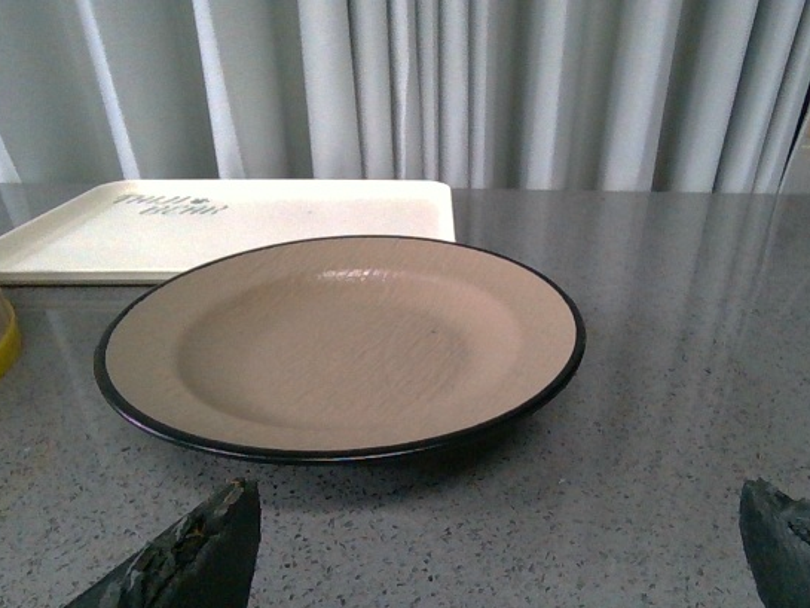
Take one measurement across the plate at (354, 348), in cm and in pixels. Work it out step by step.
Physical span: about 21.2 cm
Edges: (95, 366), (584, 331)
Apparent span = sqrt((584 - 95)^2 + (366 - 331)^2) = 490 px
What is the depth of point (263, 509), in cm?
24.1
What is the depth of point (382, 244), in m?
0.372
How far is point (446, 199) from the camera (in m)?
0.601
